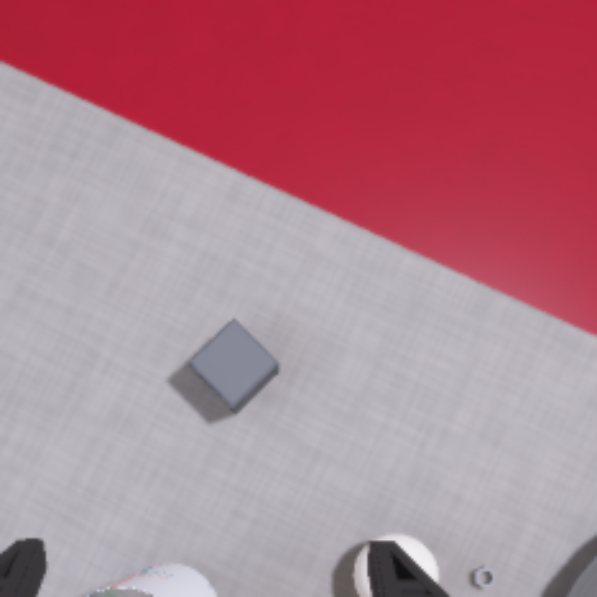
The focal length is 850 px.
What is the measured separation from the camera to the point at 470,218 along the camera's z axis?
1.392 m

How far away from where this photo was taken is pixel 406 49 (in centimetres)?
145.6

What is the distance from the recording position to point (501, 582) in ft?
1.374

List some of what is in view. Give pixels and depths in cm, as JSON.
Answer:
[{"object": "cube", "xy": [235, 366], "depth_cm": 41.1}]

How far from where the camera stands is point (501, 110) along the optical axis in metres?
1.434

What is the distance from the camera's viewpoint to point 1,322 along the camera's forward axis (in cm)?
44.6

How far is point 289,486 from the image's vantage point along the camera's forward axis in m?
0.428

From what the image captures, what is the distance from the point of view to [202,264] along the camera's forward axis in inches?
17.93
